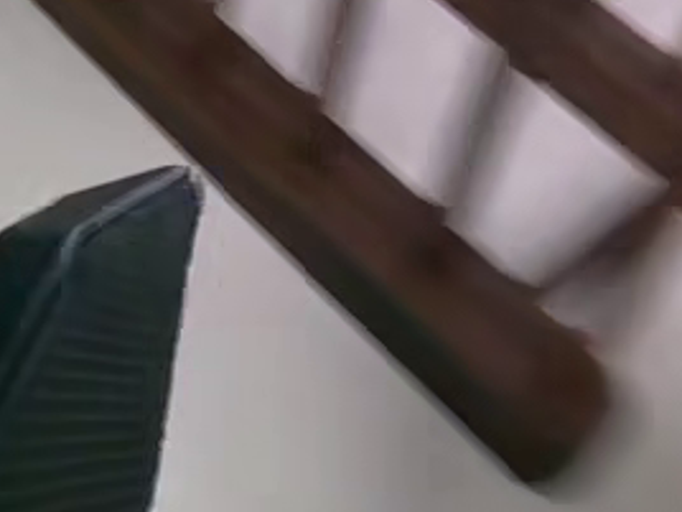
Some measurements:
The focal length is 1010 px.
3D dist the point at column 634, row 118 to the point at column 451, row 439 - 4.0 inches.
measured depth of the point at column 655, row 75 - 10.1 inches.
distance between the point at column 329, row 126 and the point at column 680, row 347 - 3.7 inches.
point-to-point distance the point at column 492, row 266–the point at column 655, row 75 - 3.2 inches.
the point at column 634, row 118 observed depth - 9.9 inches.
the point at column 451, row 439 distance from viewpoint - 8.1 inches.
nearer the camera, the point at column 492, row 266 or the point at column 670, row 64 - The point at column 492, row 266.
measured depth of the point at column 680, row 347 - 8.9 inches.
